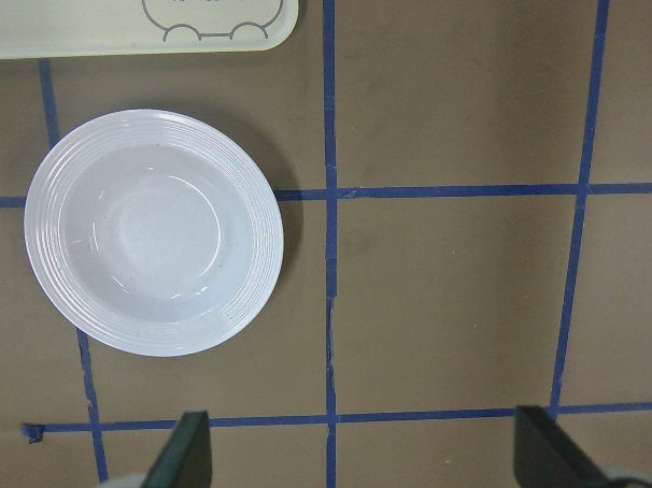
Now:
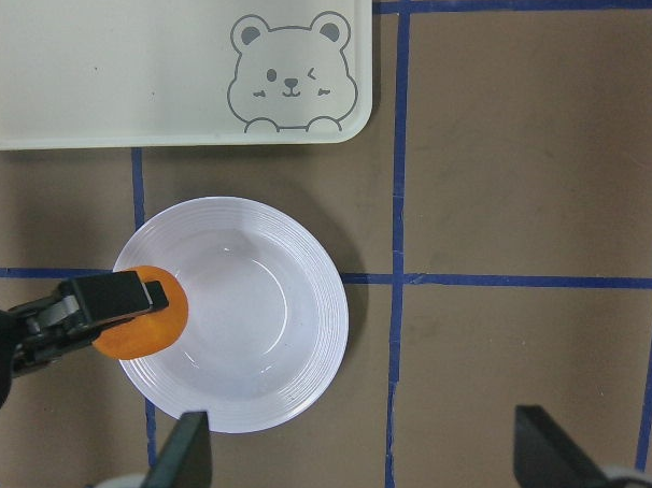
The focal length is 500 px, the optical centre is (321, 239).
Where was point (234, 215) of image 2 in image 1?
[157, 130]
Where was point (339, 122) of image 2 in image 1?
[265, 28]
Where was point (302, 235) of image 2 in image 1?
[231, 149]
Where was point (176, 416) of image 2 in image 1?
[111, 344]
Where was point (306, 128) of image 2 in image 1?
[229, 35]
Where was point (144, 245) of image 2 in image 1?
[60, 166]
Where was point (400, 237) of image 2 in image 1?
[333, 150]
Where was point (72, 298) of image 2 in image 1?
moved
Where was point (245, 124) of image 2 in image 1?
[164, 31]
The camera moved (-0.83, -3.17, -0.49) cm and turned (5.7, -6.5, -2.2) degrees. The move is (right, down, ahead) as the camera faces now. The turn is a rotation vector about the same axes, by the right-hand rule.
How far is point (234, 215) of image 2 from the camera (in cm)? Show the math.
Same point in image 1: (157, 130)
Lens distortion: small
With the camera's turn undone = (157, 130) rotated by (-5.7, 6.5, 2.2) degrees = (223, 179)
Disparity in y = 179 - 215 = -36 px
Pixels from centre = 179 - 239 = -60 px
Depth = (focal length * move down - pixels from centre * move ahead) / disparity = (500 * (-3.17) - (-60) * (-0.49)) / (-36) = (-1585 - 29.4) / (-36) = -1614.4 / (-36) = 44.8 cm
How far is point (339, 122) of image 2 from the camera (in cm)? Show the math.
Same point in image 1: (265, 28)
Lens distortion: small
With the camera's turn undone = (265, 28) rotated by (-5.7, 6.5, 2.2) degrees = (330, 85)
Disparity in y = 85 - 122 = -37 px
Pixels from centre = 85 - 239 = -154 px
Depth = (focal length * move down - pixels from centre * move ahead) / disparity = (500 * (-3.17) - (-154) * (-0.49)) / (-37) = (-1585 - 75.46) / (-37) = -1660.46 / (-37) = 44.9 cm
